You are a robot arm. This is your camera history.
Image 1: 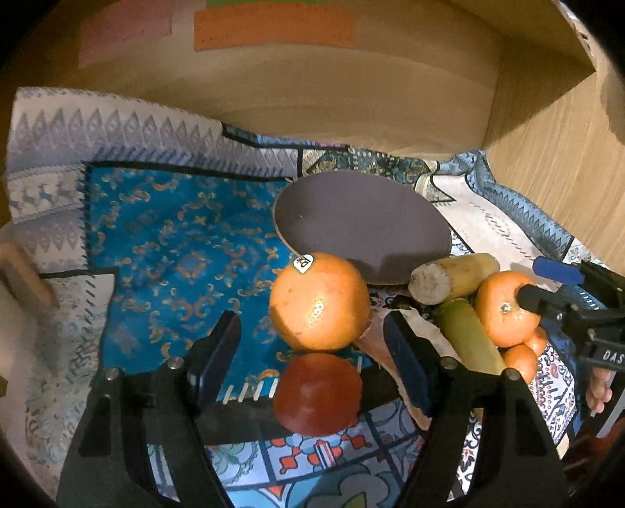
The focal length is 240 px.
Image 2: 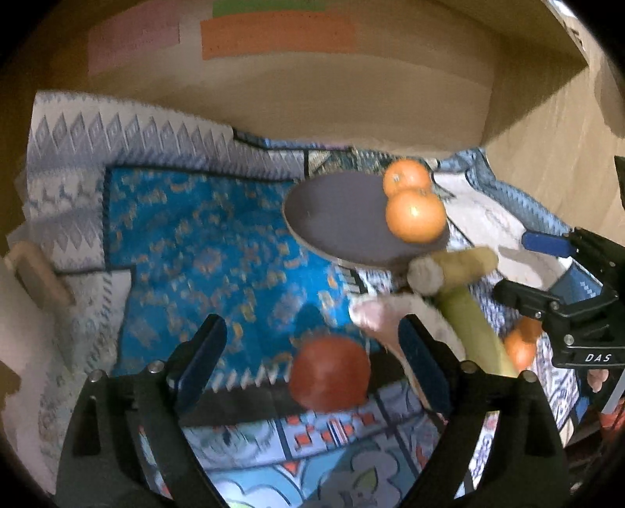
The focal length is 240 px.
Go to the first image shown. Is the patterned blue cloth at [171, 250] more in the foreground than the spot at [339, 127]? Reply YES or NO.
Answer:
YES
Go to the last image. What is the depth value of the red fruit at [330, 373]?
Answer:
The distance from the camera to the red fruit at [330, 373] is 0.116 metres.
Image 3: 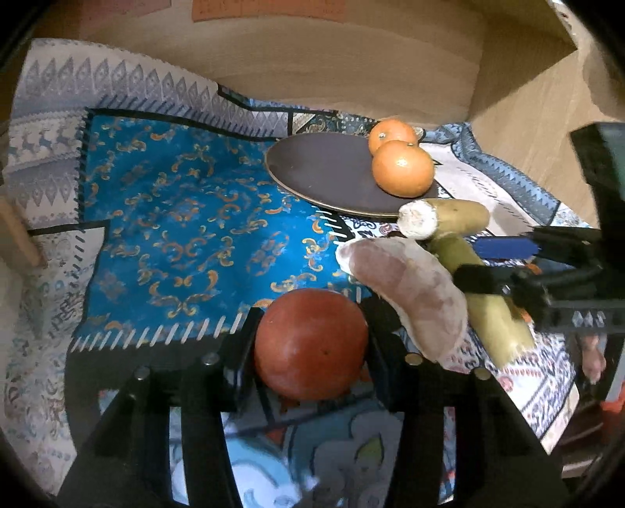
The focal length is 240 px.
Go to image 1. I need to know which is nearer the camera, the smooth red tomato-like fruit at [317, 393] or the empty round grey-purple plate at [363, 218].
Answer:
From the camera's viewpoint, the closer of the smooth red tomato-like fruit at [317, 393] and the empty round grey-purple plate at [363, 218] is the smooth red tomato-like fruit.
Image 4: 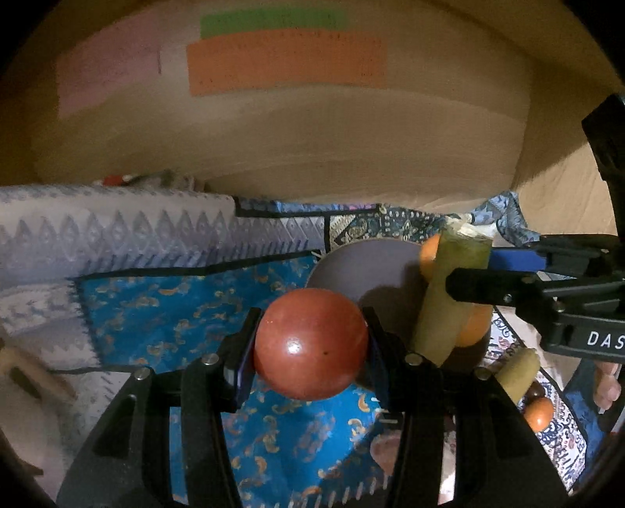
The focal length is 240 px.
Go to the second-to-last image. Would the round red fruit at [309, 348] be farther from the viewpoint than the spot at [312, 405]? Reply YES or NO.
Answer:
NO
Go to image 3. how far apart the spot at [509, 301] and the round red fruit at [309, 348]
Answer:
In the real scene, the spot at [509, 301] and the round red fruit at [309, 348] are separated by 0.137 metres, point to point.
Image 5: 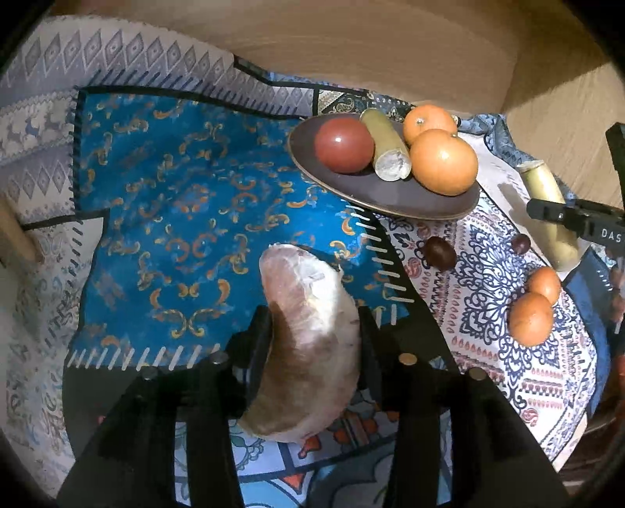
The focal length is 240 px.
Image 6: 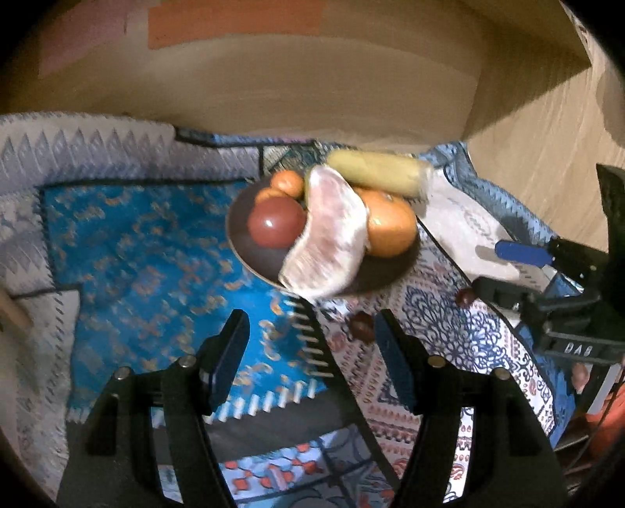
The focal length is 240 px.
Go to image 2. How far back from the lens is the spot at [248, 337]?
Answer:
Relative to the camera, the spot at [248, 337] sits at a depth of 0.171 metres.
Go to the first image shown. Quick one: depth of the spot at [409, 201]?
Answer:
The z-distance from the camera to the spot at [409, 201] is 0.289 metres.
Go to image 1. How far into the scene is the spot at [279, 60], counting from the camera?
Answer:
The range from the camera to the spot at [279, 60] is 0.230 metres.
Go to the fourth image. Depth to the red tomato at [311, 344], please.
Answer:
By my estimate, the red tomato at [311, 344] is 0.079 metres from the camera.
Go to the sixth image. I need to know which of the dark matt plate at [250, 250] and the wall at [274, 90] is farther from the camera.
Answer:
Comparing how far the dark matt plate at [250, 250] and the wall at [274, 90] are from the camera, the farther is the wall.
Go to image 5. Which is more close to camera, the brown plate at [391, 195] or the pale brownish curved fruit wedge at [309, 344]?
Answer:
When the brown plate at [391, 195] and the pale brownish curved fruit wedge at [309, 344] are compared by distance to the camera, the closer is the pale brownish curved fruit wedge.
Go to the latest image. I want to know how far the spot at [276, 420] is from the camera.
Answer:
The distance between the lens and the spot at [276, 420] is 0.124 metres.
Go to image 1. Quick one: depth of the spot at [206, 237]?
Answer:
The estimated depth of the spot at [206, 237] from the camera is 0.229 metres.
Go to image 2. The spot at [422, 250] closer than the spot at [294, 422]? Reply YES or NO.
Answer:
NO
